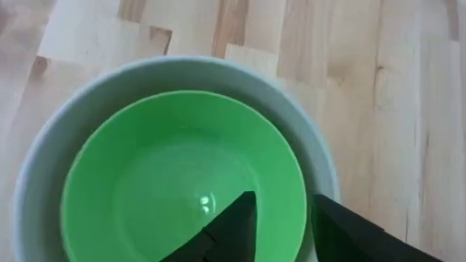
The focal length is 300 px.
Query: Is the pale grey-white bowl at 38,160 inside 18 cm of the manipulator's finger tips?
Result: yes
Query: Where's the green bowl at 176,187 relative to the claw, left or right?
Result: left
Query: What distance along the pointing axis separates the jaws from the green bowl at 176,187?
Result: about 7.3 cm
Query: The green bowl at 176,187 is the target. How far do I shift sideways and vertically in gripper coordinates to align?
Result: 6.1 cm to the left, then 2.9 cm down
